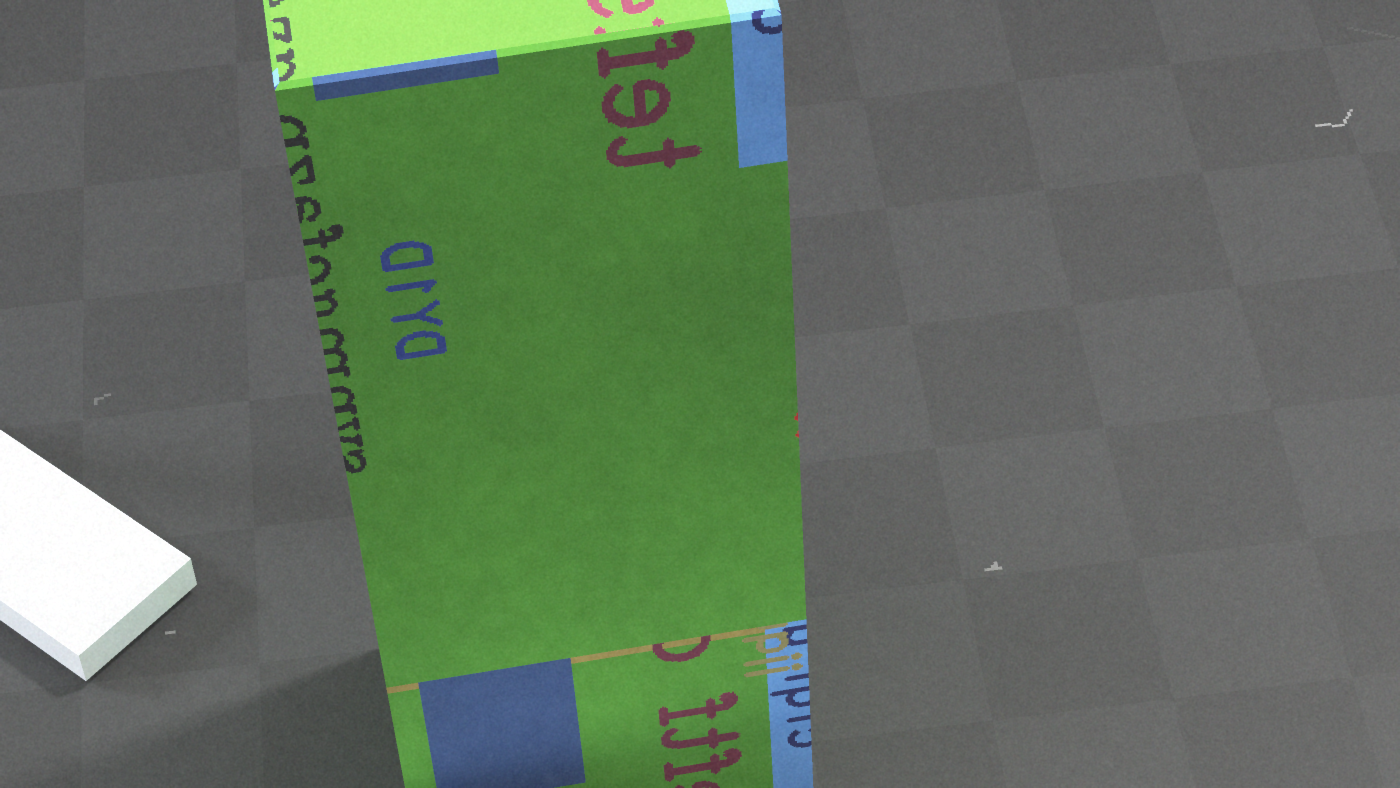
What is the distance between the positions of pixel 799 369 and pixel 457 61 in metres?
0.25

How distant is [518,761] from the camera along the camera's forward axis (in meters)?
0.62

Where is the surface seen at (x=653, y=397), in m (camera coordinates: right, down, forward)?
(-0.007, 0.001, 0.553)

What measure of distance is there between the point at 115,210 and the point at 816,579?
7.27 inches

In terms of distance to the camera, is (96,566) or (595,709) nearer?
(595,709)

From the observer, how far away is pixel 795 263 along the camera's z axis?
75.2cm

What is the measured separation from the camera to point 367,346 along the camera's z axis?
534 mm

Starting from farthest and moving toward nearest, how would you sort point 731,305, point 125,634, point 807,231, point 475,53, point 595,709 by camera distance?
1. point 807,231
2. point 125,634
3. point 595,709
4. point 731,305
5. point 475,53

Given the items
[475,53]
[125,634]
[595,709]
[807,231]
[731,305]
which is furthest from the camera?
[807,231]

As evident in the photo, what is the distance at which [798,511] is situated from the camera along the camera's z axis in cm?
58.0

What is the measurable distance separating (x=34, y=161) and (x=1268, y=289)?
26.9cm

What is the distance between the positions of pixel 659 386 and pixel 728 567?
0.05m

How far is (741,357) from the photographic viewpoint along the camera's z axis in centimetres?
55.0

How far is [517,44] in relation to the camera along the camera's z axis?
497 millimetres

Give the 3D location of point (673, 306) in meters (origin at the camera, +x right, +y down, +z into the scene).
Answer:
(-0.004, -0.013, 0.539)

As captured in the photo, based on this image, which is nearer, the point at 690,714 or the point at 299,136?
the point at 299,136

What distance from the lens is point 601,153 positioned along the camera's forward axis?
51.3 centimetres

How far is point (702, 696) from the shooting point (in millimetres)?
612

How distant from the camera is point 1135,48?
79.2cm

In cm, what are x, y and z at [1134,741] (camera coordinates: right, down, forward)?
(8.1, 6.5, 66.6)

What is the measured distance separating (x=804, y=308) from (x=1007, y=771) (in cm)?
12.5

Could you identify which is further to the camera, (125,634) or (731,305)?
(125,634)

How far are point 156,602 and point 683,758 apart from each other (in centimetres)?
12.5
